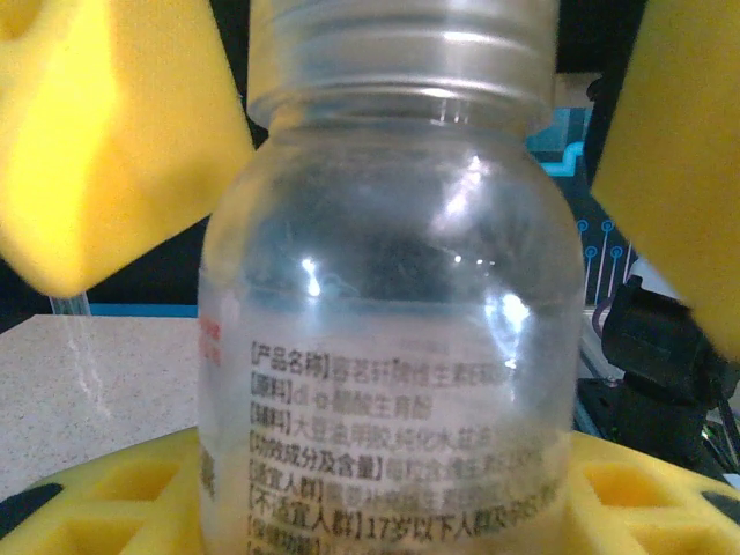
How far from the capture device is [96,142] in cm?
5.4

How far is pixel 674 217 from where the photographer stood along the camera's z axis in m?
0.05

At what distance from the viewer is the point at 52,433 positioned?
431 millimetres

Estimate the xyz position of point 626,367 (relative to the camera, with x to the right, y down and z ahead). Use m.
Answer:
(0.206, 0.072, 0.359)

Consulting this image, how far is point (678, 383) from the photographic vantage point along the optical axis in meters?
0.33

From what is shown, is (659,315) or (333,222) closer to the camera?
(333,222)

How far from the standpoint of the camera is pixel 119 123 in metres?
0.06

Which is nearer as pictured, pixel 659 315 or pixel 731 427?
pixel 659 315

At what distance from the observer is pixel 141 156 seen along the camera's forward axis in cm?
6.2

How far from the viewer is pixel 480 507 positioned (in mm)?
51

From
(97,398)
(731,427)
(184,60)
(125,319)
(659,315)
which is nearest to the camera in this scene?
(184,60)

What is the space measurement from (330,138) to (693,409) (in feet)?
1.35

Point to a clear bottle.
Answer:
(387, 324)

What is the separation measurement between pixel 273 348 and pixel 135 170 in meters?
0.03

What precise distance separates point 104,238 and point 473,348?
4.7cm

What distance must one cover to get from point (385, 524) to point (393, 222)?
0.03 meters

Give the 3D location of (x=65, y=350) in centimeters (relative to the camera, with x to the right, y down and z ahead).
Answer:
(-40.0, 9.7, 58.5)

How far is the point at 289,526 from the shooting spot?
0.05m
